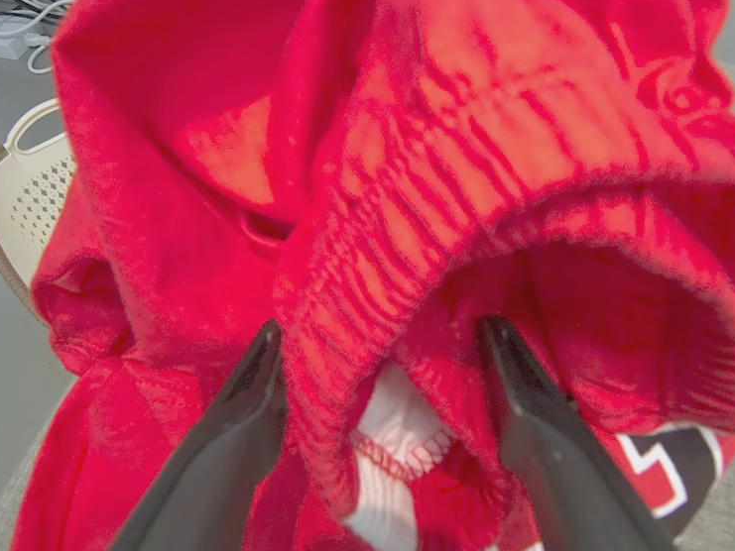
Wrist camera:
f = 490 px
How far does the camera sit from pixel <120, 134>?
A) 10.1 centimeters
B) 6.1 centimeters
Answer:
A
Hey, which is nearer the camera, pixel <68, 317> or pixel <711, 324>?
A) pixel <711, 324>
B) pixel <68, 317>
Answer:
A
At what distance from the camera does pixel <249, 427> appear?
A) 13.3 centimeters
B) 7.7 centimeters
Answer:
B
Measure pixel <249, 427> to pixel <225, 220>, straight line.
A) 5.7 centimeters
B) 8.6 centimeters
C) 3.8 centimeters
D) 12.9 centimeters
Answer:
A
